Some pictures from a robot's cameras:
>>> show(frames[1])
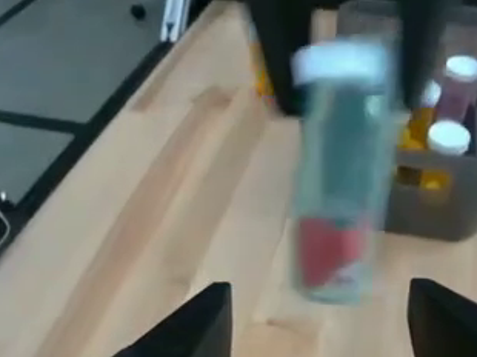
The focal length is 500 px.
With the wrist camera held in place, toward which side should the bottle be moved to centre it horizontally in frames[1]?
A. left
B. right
A
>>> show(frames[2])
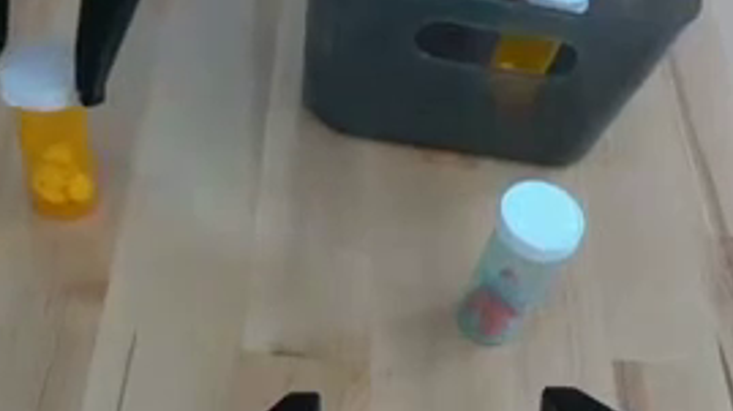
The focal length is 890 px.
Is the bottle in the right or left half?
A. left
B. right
A
